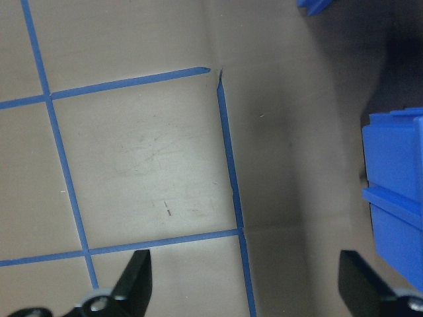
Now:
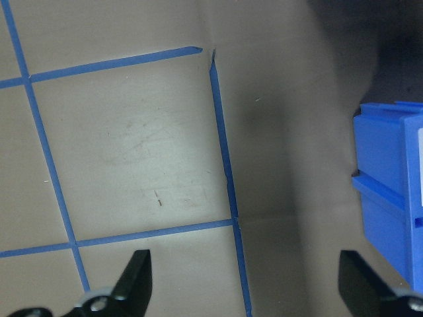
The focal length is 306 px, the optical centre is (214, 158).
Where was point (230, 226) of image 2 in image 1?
[236, 236]
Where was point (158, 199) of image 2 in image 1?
[167, 209]
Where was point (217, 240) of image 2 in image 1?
[223, 249]
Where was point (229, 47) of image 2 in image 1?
[235, 68]
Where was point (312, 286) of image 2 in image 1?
[315, 295]
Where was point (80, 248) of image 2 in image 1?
[92, 256]
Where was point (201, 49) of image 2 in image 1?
[209, 70]
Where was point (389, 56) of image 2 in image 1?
[386, 75]
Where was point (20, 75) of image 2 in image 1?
[41, 93]
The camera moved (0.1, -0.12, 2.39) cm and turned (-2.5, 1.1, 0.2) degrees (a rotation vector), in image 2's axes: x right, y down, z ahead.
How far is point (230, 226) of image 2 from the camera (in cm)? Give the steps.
Same point in image 1: (236, 236)
Lens distortion: small
Without the rotation = (236, 236) rotated by (2.5, -1.1, -0.2) degrees = (230, 222)
Shift in y = 222 - 226 = -4 px, too small to triangulate
Depth by eye ~ 43.5 cm
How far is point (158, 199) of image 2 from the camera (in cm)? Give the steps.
Same point in image 1: (167, 209)
Lens distortion: small
Without the rotation = (167, 209) rotated by (2.5, -1.1, -0.2) degrees = (161, 196)
Shift in x = 161 - 158 = 3 px, too small to triangulate
Depth by eye ~ 42.9 cm
